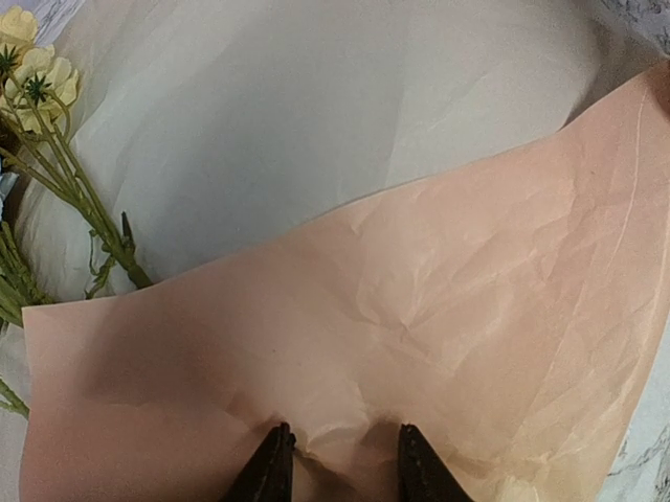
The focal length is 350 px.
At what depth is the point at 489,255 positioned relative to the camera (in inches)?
3.91

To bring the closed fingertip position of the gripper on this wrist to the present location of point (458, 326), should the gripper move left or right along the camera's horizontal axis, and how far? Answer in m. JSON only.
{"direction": "right", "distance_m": 0.032}

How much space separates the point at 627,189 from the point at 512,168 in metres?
0.046

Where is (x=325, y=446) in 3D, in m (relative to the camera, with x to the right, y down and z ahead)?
(-0.005, 0.055, 0.093)

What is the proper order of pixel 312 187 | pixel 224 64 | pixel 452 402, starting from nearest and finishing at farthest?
pixel 452 402 < pixel 312 187 < pixel 224 64

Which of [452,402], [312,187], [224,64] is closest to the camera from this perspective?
[452,402]

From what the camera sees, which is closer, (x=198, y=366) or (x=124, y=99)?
(x=198, y=366)

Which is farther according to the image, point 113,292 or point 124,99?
point 124,99

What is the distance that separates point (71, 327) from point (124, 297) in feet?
0.106

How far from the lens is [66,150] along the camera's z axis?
0.473 ft

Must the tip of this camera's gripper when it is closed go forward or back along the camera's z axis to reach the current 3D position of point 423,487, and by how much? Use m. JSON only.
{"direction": "back", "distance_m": 0.031}

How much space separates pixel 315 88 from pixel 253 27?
5.6cm

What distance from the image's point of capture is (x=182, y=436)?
0.316 feet

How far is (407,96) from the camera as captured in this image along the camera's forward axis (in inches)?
4.63

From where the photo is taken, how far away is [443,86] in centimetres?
11.6

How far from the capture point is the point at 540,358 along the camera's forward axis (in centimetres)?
9.1

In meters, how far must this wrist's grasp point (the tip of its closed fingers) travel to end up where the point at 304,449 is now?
0.012

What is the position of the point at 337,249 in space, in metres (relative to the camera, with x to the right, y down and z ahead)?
(-0.001, -0.003, 0.108)

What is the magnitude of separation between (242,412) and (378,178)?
0.281 feet

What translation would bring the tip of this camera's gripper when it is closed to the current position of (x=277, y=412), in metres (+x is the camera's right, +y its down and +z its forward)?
(-0.020, -0.008, 0.003)

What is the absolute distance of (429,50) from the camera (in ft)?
0.396

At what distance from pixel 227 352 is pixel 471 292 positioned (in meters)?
0.076

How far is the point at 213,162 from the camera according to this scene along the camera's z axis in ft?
0.413

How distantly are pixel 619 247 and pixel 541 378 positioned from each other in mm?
51

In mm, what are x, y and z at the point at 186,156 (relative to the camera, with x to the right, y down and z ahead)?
(-62, -41, 129)

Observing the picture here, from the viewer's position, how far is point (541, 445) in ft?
0.277

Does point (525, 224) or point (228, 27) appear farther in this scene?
point (228, 27)
